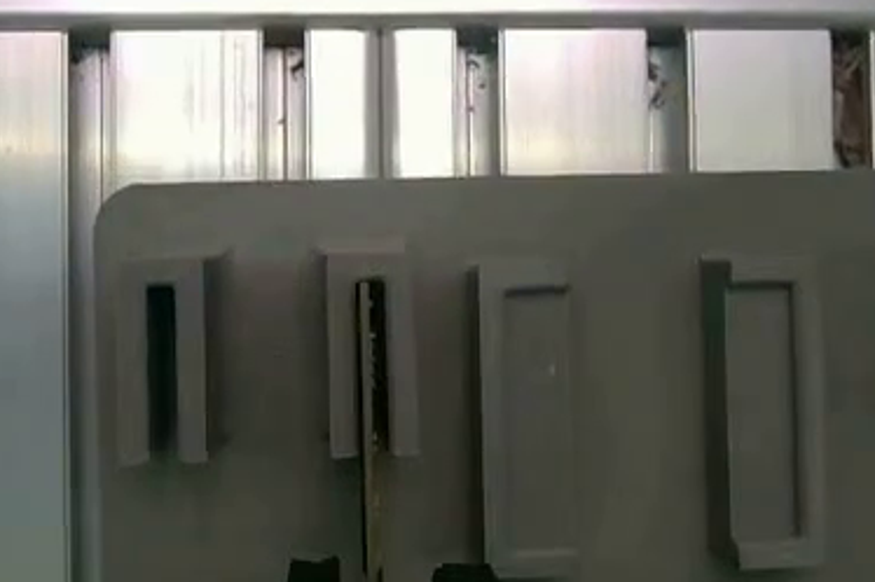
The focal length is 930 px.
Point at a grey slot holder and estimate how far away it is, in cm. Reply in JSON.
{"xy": [747, 424], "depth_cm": 17.5}
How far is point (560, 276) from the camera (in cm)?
17.3
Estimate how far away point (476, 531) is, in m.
0.181
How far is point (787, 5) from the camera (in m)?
0.194
